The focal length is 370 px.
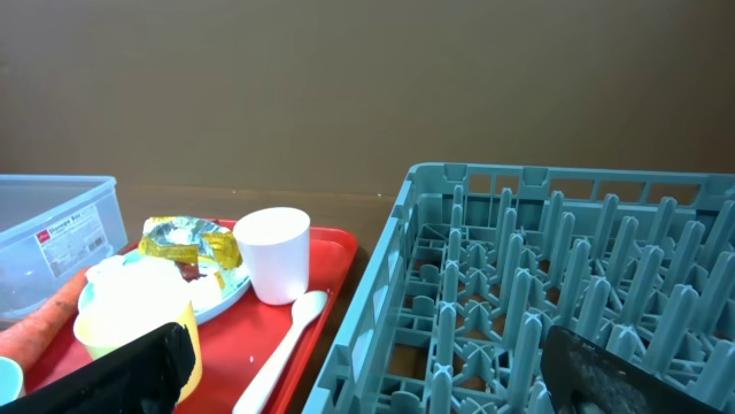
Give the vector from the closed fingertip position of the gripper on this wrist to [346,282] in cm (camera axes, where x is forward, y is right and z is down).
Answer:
(32.7, -2.0, 5.1)

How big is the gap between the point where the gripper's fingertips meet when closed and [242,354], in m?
0.275

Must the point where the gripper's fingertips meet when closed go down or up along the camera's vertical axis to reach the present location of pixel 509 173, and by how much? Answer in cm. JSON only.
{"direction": "up", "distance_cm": 7.3}

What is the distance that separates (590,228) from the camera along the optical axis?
409 mm

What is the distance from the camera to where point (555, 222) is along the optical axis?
39.8 centimetres

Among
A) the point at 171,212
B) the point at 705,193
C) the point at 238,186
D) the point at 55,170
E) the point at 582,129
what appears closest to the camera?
the point at 705,193

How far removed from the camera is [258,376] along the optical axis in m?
0.299

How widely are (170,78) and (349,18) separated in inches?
13.13

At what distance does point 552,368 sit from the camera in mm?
90

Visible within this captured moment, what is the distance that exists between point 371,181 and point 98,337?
0.454 meters

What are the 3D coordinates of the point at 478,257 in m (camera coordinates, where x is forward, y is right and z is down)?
(0.403, 0.124, 0.055)

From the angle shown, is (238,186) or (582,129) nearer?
(582,129)

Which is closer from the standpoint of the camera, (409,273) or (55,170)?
(409,273)

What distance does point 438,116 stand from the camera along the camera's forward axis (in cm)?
57.6

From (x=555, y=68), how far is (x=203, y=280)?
1.722 ft

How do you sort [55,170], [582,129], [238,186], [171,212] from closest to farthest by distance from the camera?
[582,129] → [171,212] → [238,186] → [55,170]

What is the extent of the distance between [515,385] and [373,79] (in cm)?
45.8

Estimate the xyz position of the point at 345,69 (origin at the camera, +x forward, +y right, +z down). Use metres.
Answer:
(0.574, -0.029, -0.210)

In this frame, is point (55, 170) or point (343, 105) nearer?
point (343, 105)

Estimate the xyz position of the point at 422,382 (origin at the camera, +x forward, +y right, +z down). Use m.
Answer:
(0.280, 0.044, 0.133)

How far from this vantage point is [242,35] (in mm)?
584

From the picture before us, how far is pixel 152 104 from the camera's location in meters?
0.669

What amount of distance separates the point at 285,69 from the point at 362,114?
0.142 metres

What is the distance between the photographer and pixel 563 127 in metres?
0.545

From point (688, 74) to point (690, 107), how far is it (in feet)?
0.150

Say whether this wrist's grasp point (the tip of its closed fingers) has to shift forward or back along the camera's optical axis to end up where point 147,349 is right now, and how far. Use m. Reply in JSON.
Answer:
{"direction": "back", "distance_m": 0.018}

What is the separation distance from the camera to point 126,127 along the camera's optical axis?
0.702 metres
